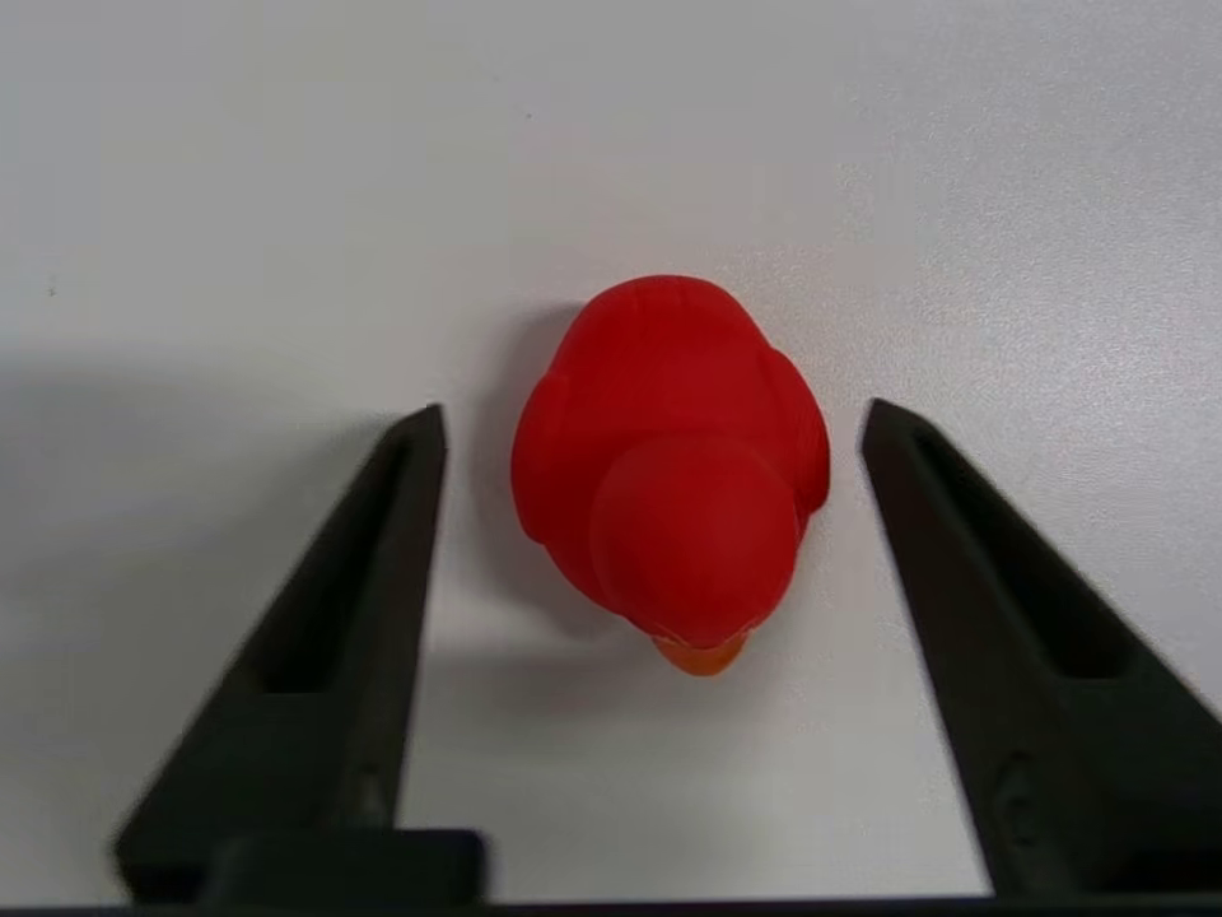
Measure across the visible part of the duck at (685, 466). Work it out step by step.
Real size: about 4.3 cm
Edges: (551, 362), (797, 553)
Size in the image = sqrt((797 - 551)^2 + (553 - 362)^2) = 311 px
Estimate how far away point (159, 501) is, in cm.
13.6
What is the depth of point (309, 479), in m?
0.135
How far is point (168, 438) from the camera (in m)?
0.135
